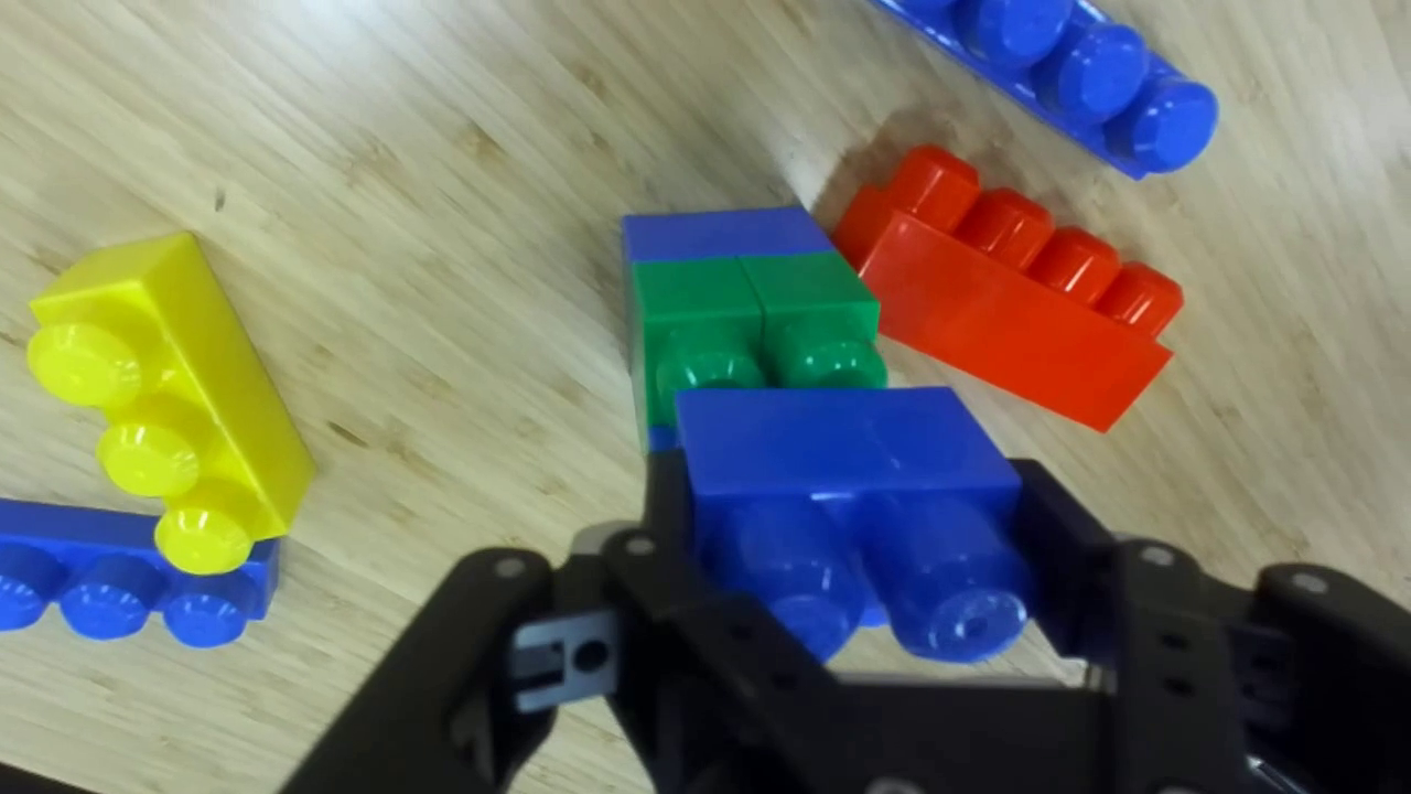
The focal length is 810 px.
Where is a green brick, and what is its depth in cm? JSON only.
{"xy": [820, 307], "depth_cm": 20.6}
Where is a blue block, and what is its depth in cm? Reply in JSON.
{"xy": [81, 558], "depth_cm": 29.2}
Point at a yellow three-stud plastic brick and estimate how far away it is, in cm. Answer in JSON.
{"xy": [139, 345], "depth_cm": 22.2}
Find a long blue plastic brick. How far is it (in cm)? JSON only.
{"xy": [854, 481], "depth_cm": 14.9}
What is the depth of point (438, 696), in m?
0.089
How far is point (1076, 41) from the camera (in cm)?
22.8
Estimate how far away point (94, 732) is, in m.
0.369
